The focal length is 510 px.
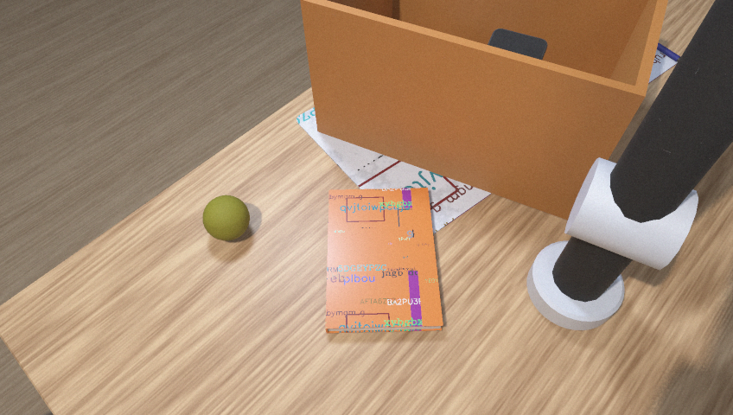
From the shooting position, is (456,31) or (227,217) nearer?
(227,217)

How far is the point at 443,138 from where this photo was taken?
0.653 m

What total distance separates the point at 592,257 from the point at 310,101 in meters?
0.485

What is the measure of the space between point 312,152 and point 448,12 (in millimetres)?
312

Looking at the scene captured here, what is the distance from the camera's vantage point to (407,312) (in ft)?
1.907

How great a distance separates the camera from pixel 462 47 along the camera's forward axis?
1.753 ft

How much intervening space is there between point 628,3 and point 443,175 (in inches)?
12.96

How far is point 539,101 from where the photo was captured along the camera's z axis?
54.3 cm

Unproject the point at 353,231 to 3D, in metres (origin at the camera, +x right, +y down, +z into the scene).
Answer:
(-0.017, 0.030, 0.644)

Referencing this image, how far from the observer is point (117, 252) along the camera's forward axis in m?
0.651

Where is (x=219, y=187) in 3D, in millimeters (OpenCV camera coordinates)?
(-206, -28, 708)

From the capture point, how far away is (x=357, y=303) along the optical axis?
589 millimetres

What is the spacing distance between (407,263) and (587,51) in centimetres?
42.5

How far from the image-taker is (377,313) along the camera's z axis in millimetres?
581

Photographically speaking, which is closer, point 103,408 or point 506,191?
point 103,408

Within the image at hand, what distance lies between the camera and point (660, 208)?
42.0 cm
